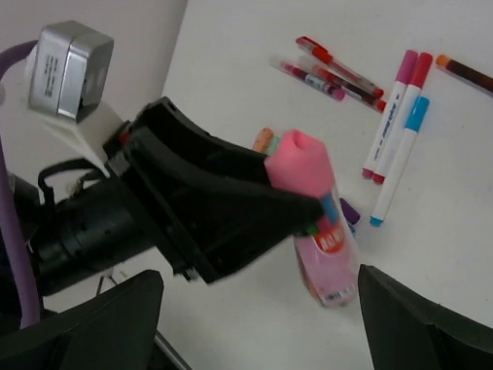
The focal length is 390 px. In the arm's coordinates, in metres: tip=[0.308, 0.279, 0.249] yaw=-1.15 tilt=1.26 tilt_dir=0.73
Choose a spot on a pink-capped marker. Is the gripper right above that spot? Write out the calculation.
Pink-capped marker: pixel (404, 76)
Spot straight below the gripper: (462, 299)
Gap right in the picture ~ -0.017 m
Gap up in the picture ~ 0.203 m
Picture right, in the arm's axes = (cos(yaw), sin(yaw)) = (cos(-1.15), sin(-1.15)) = (0.408, -0.913)
Picture up, in the arm's axes = (-sin(yaw), cos(yaw)) = (0.913, 0.408)
Move = gap right * picture right + gap up * picture up = -0.017 * (0.408, -0.913) + 0.203 * (0.913, 0.408) = (0.178, 0.098) m
New position = tip + move = (0.308, 0.279) + (0.178, 0.098) = (0.486, 0.377) m
Distance to move = sqrt(0.178**2 + 0.098**2) = 0.203 m
Lined up (within 0.02 m)? 0.203 >= 0.02, so no
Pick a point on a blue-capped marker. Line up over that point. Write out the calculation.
Blue-capped marker: pixel (414, 121)
Spot straight below the gripper: (462, 299)
Gap right in the picture ~ -0.014 m
Gap up in the picture ~ 0.157 m
Picture right, in the arm's axes = (cos(yaw), sin(yaw)) = (cos(-1.15), sin(-1.15)) = (0.408, -0.913)
Picture up, in the arm's axes = (-sin(yaw), cos(yaw)) = (0.913, 0.408)
Move = gap right * picture right + gap up * picture up = -0.014 * (0.408, -0.913) + 0.157 * (0.913, 0.408) = (0.138, 0.077) m
New position = tip + move = (0.308, 0.279) + (0.138, 0.077) = (0.446, 0.356) m
Distance to move = sqrt(0.138**2 + 0.077**2) = 0.158 m
Lined up already (within 0.02 m)? 0.158 >= 0.02, so no
